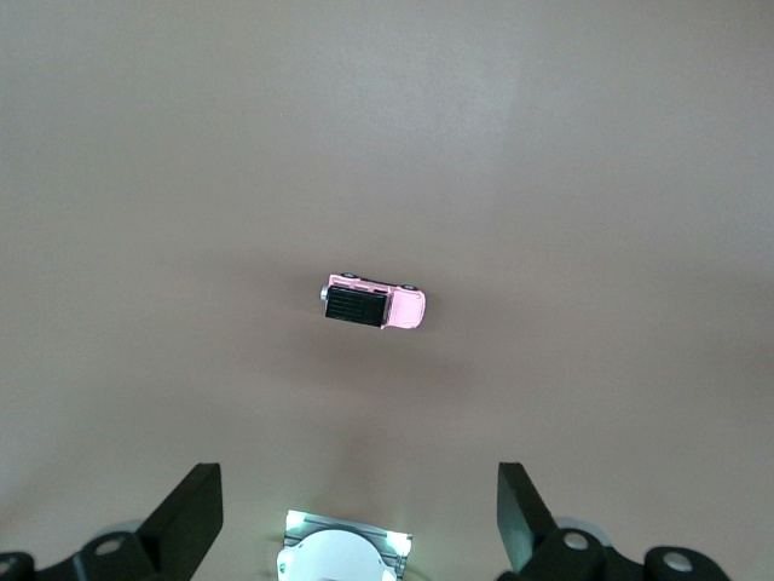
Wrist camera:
### Work out how far the gripper fingertips are from the pink jeep toy. Give it in mm.
It measures 413 mm.

